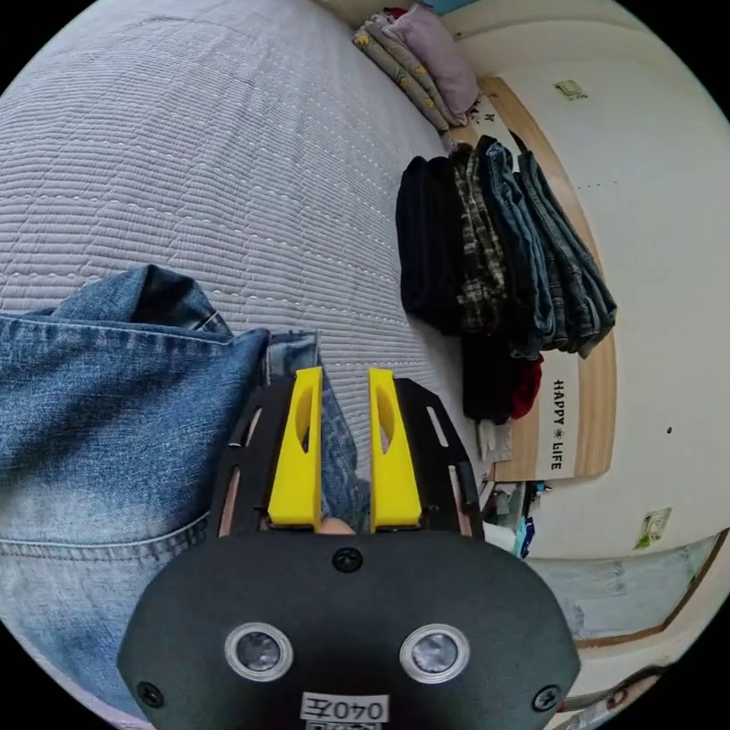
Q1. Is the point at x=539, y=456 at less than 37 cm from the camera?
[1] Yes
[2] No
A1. [2] No

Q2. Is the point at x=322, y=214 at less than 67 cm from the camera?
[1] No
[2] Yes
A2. [2] Yes

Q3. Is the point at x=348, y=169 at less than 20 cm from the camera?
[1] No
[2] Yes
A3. [1] No

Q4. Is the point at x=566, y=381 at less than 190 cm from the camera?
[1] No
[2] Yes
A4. [2] Yes

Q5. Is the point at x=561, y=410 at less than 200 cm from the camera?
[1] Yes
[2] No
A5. [1] Yes

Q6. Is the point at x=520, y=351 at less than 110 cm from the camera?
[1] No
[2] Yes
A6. [2] Yes

